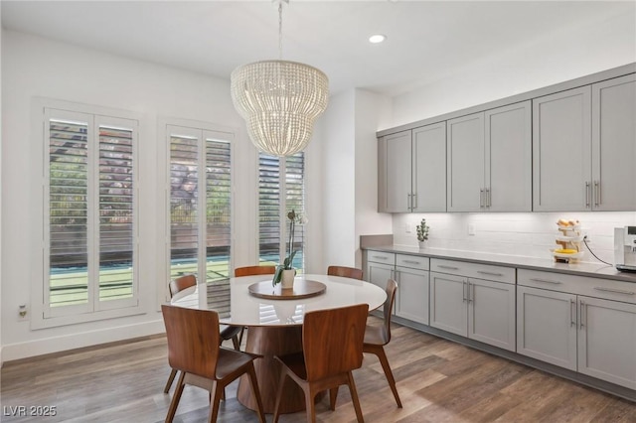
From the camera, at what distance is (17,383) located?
9.24 feet

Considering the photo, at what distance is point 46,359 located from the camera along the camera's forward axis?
129 inches

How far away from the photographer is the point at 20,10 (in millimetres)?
2943

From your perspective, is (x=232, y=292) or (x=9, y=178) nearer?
(x=232, y=292)

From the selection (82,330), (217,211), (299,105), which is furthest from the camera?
(217,211)

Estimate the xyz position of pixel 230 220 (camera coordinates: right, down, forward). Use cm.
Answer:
(-105, 11, 437)

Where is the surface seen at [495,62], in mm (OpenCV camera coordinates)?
(1881, -1586, 3887)

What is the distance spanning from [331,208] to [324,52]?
2.04 meters

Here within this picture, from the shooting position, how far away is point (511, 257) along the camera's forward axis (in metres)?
3.66

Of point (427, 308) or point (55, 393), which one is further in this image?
point (427, 308)

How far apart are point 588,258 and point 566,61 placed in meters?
1.79

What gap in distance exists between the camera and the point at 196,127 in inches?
165

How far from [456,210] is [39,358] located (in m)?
4.26

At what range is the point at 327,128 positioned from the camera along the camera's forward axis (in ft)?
16.8

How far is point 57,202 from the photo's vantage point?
3428 millimetres

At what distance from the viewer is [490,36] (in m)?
3.37

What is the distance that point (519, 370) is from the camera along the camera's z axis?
3.06 m

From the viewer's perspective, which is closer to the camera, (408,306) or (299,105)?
(299,105)

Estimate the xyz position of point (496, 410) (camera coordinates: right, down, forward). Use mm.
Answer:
(1197, 1336, 2459)

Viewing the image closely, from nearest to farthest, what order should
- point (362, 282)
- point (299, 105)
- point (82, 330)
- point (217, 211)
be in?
point (299, 105), point (362, 282), point (82, 330), point (217, 211)

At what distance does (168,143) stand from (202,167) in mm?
432

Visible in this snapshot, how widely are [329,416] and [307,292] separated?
0.80 meters

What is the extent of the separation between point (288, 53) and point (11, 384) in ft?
12.1
